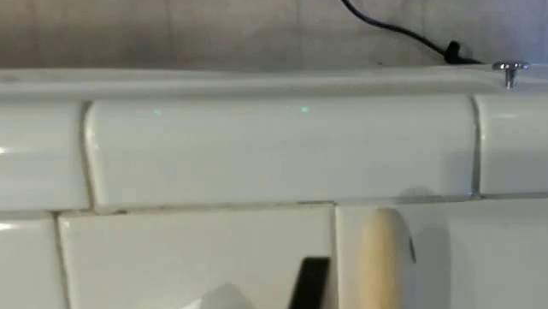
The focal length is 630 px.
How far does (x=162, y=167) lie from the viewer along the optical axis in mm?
262

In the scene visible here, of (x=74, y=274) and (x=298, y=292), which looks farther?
(x=74, y=274)

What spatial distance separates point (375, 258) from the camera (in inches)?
9.19

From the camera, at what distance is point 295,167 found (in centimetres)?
25.9

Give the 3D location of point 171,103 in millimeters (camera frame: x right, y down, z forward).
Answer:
(-40, -20, 264)

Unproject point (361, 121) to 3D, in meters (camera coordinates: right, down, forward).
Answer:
(0.035, -0.013, 0.254)

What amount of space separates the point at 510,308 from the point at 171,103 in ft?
0.556

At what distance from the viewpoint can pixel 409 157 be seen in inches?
10.02

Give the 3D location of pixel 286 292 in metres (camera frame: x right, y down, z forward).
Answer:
(0.005, 0.059, 0.269)

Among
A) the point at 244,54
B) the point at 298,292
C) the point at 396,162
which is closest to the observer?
the point at 298,292

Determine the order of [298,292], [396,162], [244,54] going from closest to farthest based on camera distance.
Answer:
[298,292]
[396,162]
[244,54]

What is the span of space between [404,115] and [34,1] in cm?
109.4

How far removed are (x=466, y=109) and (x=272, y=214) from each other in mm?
91

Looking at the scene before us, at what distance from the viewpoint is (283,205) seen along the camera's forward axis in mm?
263

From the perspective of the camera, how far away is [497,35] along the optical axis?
3.824ft

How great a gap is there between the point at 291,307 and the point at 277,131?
0.134 metres

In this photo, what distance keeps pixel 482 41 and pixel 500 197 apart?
990 millimetres

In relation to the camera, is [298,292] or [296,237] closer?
[298,292]

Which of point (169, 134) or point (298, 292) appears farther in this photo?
point (169, 134)

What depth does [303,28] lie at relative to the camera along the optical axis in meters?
1.189

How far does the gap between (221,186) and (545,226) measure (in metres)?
0.139

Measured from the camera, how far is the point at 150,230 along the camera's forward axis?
0.267 m

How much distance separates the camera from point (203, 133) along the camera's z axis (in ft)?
0.850
